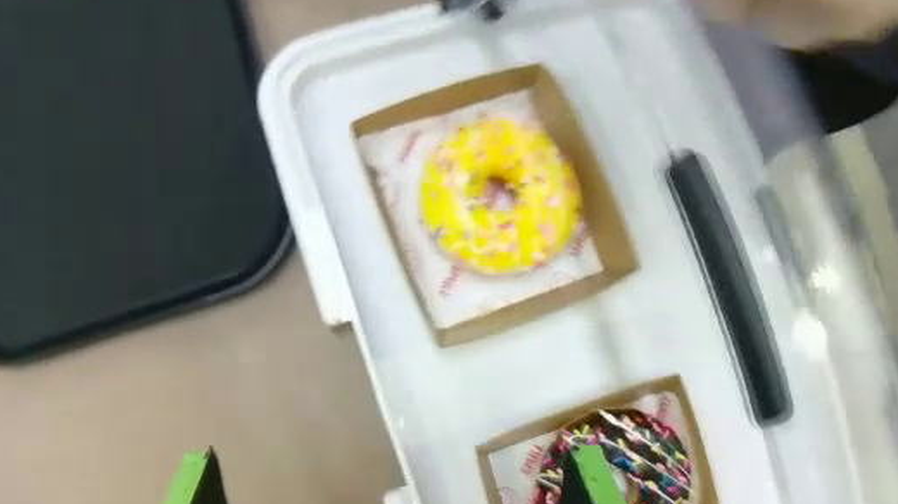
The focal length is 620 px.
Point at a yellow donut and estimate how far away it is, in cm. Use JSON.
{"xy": [510, 233], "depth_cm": 34.6}
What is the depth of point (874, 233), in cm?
130.8
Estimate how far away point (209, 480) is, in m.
0.136
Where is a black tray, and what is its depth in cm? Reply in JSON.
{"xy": [111, 199], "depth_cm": 37.2}
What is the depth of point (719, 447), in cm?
36.6
